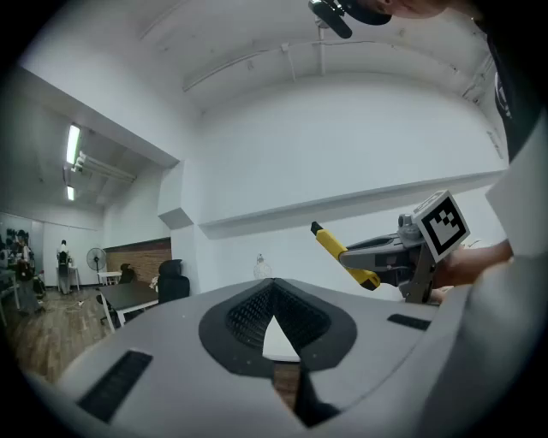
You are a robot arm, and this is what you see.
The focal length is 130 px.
The distance from the camera to the knife @ (338,251) comes out to 8 inches.
In camera coordinates, the point at (278,312) has a depth of 4 inches.
From the lens, the point at (362,162) is about 31 inches away.
The camera sees the point at (242,104) at a depth of 49 inches.
From the camera's viewpoint, the farther of the point at (196,263) and the point at (194,150) is the point at (194,150).
The camera is separated from the point at (205,207) by 44 inches.
